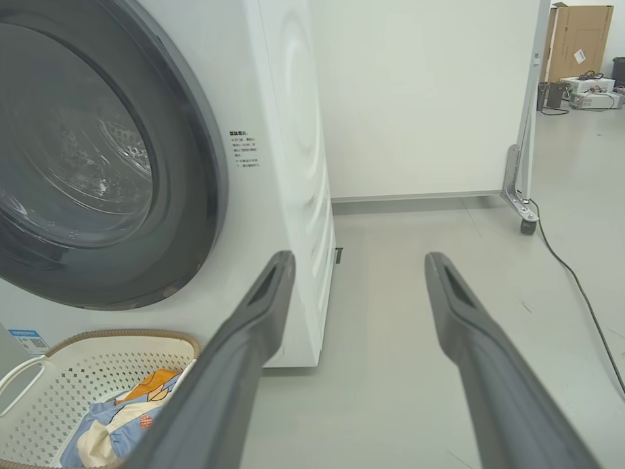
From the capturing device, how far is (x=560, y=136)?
1700mm

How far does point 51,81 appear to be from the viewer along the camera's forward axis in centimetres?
43.3

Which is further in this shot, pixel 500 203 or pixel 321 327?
pixel 500 203

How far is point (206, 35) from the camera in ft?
1.174

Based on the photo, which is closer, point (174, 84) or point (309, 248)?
point (174, 84)

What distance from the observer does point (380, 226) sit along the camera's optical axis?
3.594ft

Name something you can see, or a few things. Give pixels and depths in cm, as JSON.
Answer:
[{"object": "cardboard box", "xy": [583, 31], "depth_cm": 227.5}]

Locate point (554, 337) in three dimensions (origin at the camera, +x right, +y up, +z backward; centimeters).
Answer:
(48.4, -20.4, -60.1)

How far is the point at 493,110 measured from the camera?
913mm

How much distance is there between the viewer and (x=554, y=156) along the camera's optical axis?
1.442 metres

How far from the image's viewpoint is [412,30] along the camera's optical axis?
33.59 inches

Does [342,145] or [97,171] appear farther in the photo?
[342,145]

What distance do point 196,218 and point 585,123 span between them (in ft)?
7.854

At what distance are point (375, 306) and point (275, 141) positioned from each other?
48.4cm

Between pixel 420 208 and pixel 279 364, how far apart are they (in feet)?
2.584

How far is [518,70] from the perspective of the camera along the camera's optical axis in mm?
857

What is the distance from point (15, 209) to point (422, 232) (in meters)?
0.923

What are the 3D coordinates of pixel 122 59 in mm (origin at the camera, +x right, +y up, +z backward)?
(-189, 175, -358)
